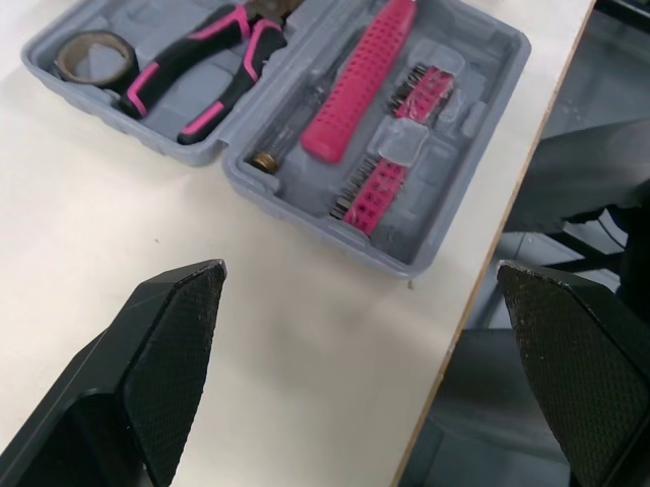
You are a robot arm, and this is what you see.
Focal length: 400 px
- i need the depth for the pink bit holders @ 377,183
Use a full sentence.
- Looking through the camera, the pink bit holders @ 377,183 is about 214mm away.
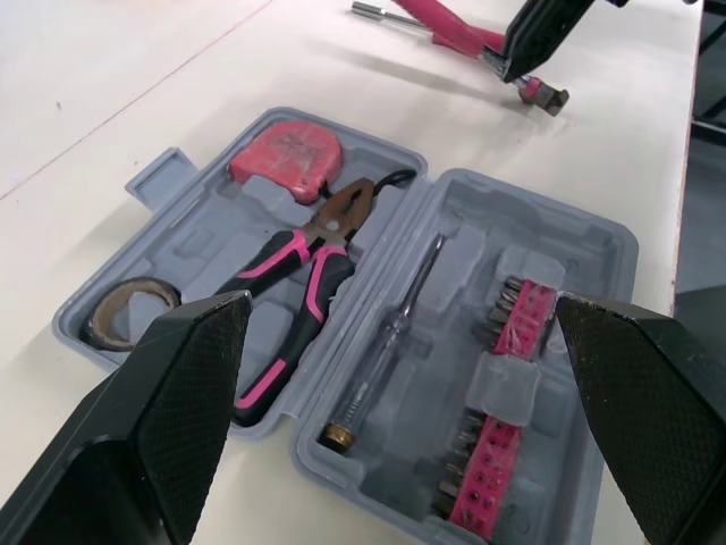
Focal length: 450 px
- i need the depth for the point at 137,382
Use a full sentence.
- Looking through the camera, the point at 137,382 is about 63mm away.
